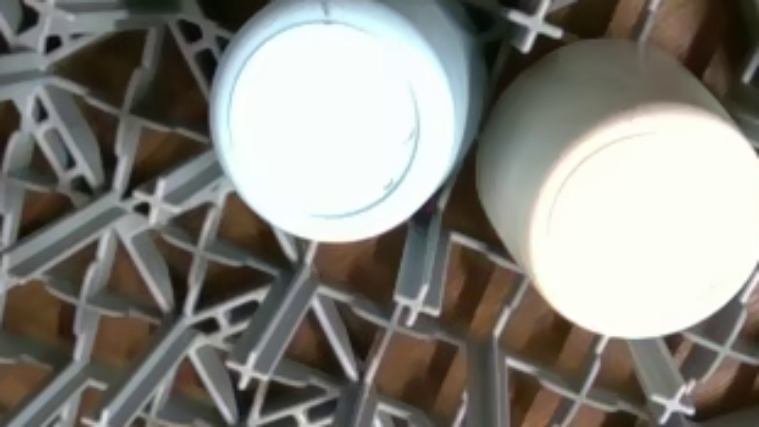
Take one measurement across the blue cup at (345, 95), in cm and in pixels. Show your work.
True size ≈ 5.5 cm
Opposite edges: (262, 12), (438, 188)
Apparent size = √((438 − 262)² + (188 − 12)²) = 249 px
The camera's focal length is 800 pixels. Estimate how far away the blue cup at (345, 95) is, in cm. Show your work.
Depth = focal length × true size / apparent size = 800 × 5.5 / 249 = 17.7 cm
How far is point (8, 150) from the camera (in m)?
0.28
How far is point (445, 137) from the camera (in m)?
0.18
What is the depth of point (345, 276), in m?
0.30
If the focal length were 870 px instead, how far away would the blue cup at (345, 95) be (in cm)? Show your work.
Depth = focal length × true size / apparent size = 870 × 5.5 / 249 = 19.2 cm
